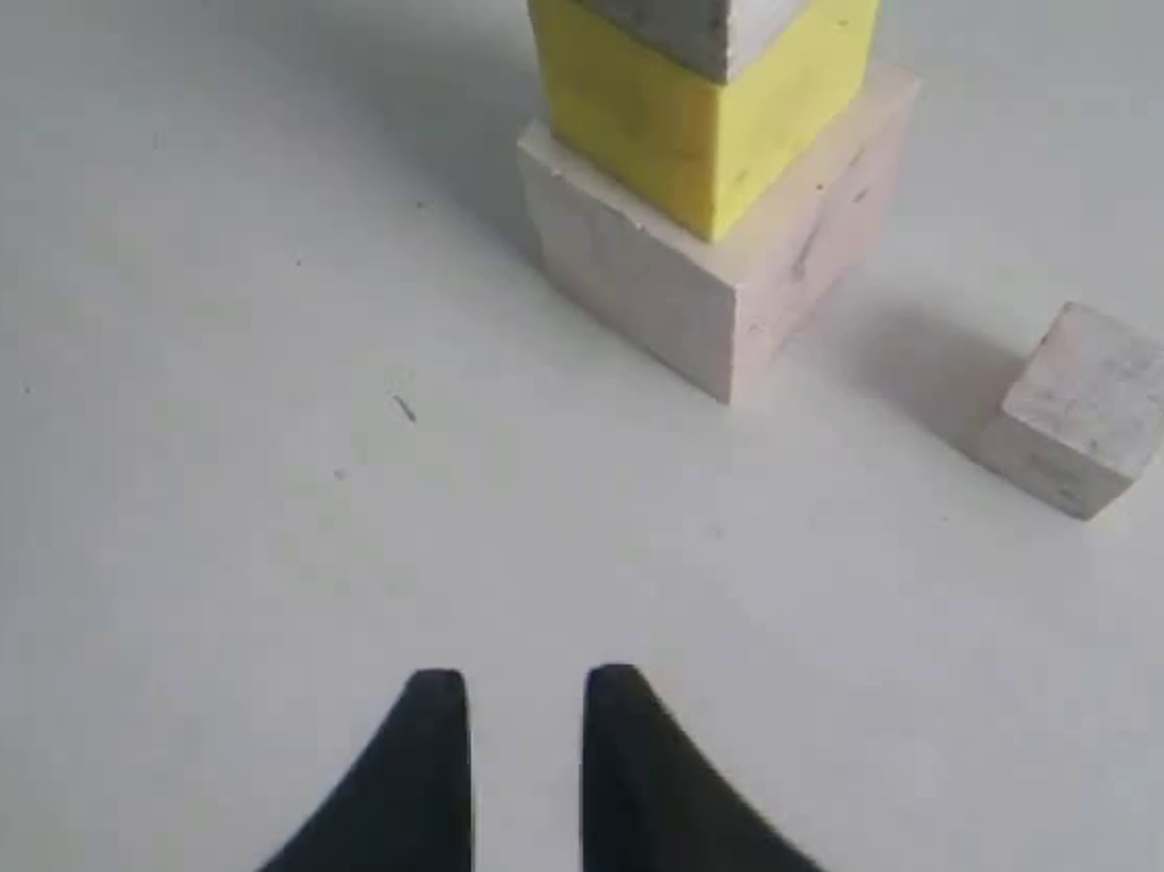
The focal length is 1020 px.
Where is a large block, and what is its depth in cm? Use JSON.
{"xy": [712, 306], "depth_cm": 28.7}
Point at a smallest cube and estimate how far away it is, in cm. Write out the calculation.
Location: (1082, 424)
Opposite edges: (1035, 495), (1139, 334)
Size in pixels = √((1139 - 1035)² + (495 - 334)²) = 192 px
Real size ≈ 5.2 cm
Distance from the camera = focal length × real size / size in pixels = 1020 × 5.2 / 192 = 27.6 cm
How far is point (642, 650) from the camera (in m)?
0.318
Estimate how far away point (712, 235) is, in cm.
26.9
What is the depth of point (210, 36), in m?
0.443
